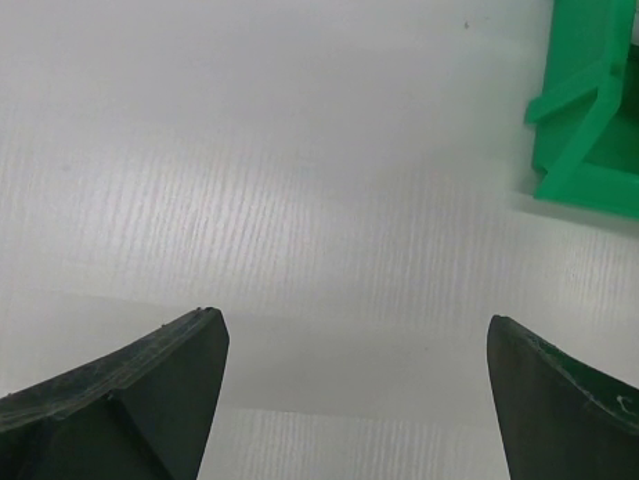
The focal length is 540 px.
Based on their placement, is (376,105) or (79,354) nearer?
(79,354)

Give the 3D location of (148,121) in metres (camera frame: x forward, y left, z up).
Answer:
(0.290, 0.087, 0.061)

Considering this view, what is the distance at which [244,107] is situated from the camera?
0.978 feet

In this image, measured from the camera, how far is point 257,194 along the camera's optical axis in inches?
11.62

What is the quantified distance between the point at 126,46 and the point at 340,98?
0.11 meters

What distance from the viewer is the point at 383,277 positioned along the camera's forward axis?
0.30 metres

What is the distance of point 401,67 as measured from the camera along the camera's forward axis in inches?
12.36

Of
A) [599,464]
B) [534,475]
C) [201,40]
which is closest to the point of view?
[599,464]

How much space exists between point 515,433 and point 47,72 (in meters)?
0.28

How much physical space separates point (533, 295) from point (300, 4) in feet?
0.71

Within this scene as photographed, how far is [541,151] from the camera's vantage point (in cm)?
30.8

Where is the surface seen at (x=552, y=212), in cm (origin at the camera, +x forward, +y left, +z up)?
(32.2, -14.4, 1.7)

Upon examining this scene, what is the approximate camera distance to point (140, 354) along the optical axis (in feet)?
0.36

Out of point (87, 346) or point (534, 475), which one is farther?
point (87, 346)

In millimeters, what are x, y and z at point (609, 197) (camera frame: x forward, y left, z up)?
(288, -162, 24)

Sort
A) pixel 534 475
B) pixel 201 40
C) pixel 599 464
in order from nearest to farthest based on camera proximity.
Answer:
pixel 599 464 < pixel 534 475 < pixel 201 40

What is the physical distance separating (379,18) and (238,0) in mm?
79

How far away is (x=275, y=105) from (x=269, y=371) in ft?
0.47

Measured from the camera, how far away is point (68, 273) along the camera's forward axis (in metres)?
0.28

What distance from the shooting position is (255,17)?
0.995 feet

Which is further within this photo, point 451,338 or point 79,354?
point 451,338

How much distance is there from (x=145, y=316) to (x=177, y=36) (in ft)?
0.48

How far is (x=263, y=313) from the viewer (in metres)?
0.29
